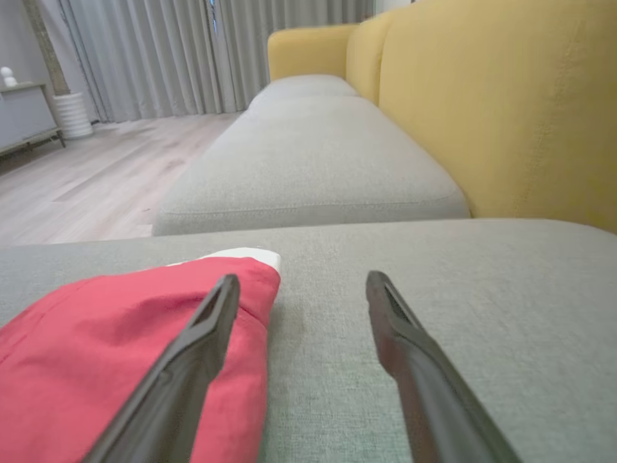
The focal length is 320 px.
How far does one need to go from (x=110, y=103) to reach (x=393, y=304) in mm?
4129

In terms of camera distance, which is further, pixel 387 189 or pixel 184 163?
pixel 184 163

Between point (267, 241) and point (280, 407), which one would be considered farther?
point (267, 241)

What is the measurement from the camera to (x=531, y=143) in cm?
45.4

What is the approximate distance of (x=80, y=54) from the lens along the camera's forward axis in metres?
3.150

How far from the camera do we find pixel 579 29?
15.02 inches

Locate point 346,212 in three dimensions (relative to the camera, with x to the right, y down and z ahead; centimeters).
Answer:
(6.1, -3.0, 52.1)

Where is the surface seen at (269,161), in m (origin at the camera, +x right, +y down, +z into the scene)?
(-0.075, -0.133, 0.621)

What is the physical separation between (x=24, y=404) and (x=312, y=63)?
2694 mm

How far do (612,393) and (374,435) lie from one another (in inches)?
5.60

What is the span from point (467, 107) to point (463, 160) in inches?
3.75

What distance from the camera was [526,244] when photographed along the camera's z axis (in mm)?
326

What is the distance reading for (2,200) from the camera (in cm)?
158.4

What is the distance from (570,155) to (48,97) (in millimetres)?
3180

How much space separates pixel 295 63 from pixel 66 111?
1.953 m

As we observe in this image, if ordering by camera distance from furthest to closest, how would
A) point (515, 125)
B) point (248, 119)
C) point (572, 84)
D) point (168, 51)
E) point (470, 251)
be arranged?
point (168, 51)
point (248, 119)
point (515, 125)
point (572, 84)
point (470, 251)

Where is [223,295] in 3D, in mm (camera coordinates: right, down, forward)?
(-26, 20, 95)

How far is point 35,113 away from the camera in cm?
223.7

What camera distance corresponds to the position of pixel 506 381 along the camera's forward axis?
18.0 centimetres

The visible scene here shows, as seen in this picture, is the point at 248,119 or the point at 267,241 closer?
the point at 267,241

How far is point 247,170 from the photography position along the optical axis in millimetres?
601

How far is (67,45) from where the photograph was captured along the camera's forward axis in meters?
3.029

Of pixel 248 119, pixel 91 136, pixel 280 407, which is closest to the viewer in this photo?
pixel 280 407
